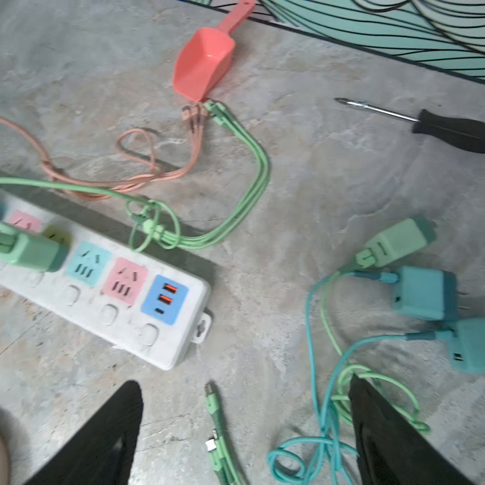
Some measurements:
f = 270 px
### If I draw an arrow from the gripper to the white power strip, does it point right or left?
left

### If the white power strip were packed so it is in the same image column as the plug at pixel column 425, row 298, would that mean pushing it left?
no

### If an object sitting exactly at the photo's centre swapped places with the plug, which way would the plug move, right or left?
left

